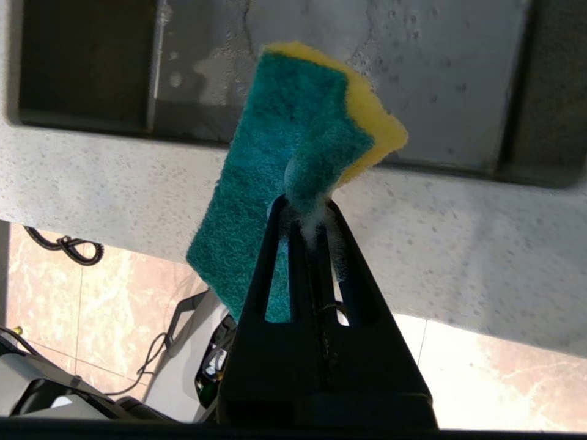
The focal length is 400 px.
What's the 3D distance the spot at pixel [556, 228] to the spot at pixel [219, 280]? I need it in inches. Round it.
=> 9 inches
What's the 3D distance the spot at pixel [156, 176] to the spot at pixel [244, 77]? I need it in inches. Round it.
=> 9 inches
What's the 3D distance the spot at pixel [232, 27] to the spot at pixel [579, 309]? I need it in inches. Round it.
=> 19 inches
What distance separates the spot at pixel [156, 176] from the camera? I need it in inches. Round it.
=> 13 inches
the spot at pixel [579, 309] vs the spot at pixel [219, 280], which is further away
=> The spot at pixel [579, 309]
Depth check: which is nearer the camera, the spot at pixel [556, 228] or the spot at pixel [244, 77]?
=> The spot at pixel [556, 228]
